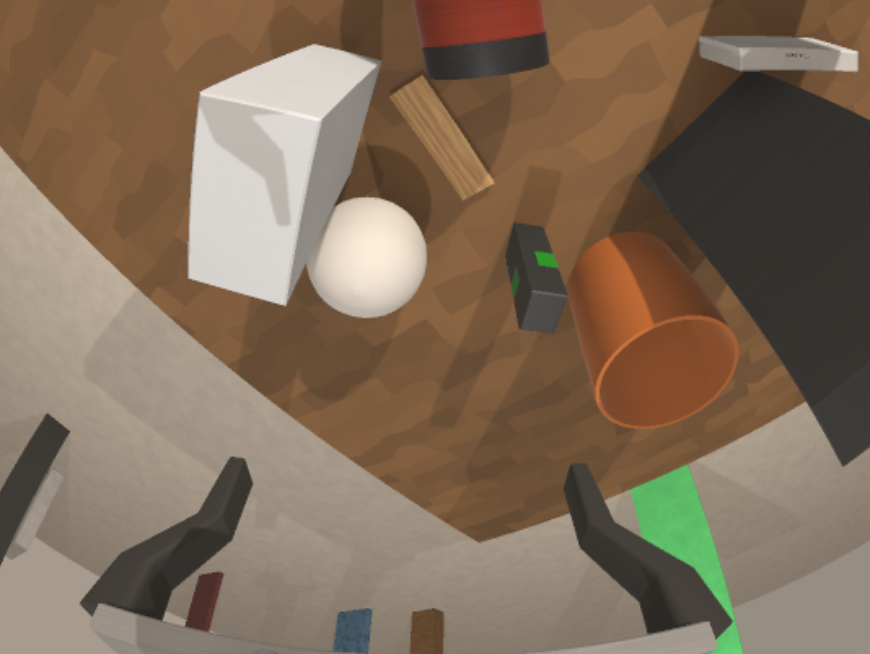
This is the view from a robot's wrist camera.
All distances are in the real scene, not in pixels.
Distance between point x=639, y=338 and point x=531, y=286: 13 cm
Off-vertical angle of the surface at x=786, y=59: 90 degrees
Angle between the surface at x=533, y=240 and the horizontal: 90 degrees
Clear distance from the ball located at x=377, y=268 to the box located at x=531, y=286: 5 cm
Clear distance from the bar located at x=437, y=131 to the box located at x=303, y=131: 1 cm
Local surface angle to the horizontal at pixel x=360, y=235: 50 degrees
